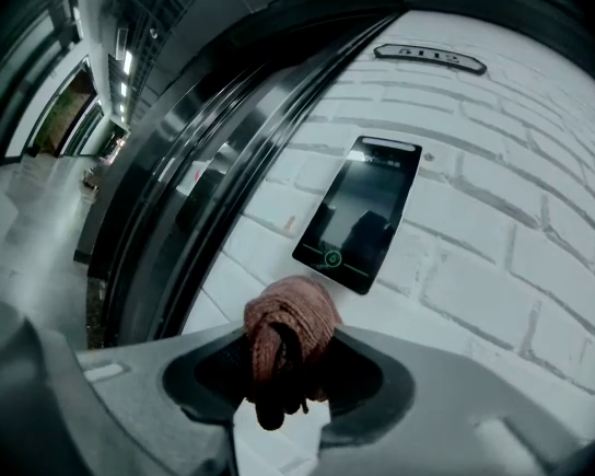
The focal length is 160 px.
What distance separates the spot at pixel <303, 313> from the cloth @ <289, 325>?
0.9 centimeters.
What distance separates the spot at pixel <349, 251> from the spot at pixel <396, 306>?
6.5 centimeters.
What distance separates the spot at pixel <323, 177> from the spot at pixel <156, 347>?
21.1 centimeters.
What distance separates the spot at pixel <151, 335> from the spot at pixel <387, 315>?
32.5 centimeters.
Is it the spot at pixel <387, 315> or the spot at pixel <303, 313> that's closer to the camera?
The spot at pixel <303, 313>.
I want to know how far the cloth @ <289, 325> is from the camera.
7.2 centimeters.
